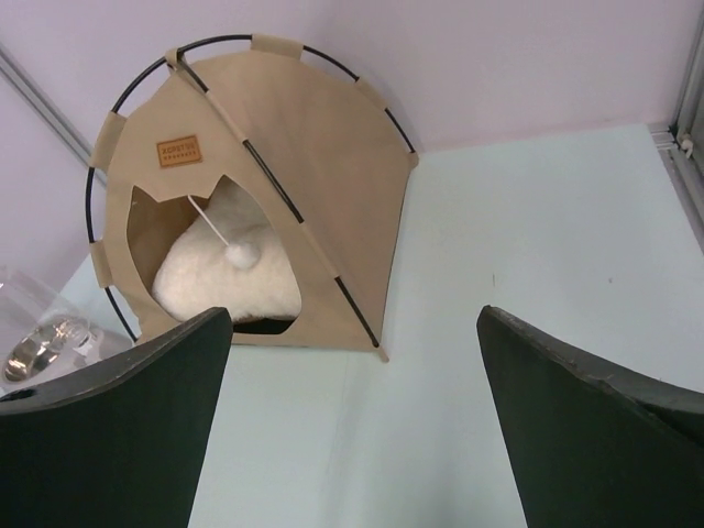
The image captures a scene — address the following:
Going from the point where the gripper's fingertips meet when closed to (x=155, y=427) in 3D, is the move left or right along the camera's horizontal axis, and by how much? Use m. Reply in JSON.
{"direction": "left", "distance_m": 0.043}

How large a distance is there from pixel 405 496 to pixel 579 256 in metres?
0.374

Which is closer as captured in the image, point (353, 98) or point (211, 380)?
point (211, 380)

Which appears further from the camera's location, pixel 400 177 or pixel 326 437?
pixel 400 177

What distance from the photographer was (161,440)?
97 mm

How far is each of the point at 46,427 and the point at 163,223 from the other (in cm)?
61.9

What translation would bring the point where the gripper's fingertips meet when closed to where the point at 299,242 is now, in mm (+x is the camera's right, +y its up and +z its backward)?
(-61, 36, -346)

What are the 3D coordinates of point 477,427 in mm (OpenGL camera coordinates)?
(135, -184, -459)

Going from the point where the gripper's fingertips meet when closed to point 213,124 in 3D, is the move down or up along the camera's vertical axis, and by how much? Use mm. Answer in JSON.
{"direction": "up", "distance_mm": 164}

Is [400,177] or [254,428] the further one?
[400,177]

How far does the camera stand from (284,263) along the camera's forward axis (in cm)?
56.4

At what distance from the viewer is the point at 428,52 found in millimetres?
691

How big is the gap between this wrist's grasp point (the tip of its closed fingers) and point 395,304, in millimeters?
457

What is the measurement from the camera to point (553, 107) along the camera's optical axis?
720 mm

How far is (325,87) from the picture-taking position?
1.996ft

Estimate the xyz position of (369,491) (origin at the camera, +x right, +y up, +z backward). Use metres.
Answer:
(0.017, -0.248, -0.450)

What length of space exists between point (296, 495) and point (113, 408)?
1.483 ft

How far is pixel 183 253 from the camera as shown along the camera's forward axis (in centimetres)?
61.3

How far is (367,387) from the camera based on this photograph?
1.730ft

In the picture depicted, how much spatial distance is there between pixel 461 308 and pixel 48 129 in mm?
959

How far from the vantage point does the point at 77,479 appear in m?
0.068

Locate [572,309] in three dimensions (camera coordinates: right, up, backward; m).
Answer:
(0.268, -0.063, -0.518)

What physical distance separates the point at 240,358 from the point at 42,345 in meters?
0.380

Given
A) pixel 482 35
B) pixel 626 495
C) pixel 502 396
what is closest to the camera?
pixel 626 495

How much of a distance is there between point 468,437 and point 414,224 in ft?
1.130

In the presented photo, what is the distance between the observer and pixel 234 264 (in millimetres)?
580

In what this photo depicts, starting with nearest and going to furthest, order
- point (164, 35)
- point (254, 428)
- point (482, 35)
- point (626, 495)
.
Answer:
point (626, 495)
point (254, 428)
point (482, 35)
point (164, 35)
